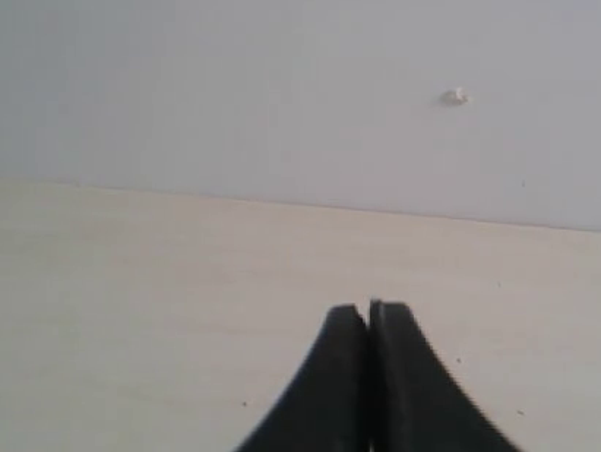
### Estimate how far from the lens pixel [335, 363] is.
The camera is 9.6 cm from pixel [335, 363].

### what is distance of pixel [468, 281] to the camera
Around 60.2 cm.

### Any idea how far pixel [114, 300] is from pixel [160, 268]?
5.2 cm

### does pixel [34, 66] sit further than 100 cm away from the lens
No

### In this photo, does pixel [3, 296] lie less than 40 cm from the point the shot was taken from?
No

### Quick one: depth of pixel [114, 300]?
Estimated at 53.5 cm.

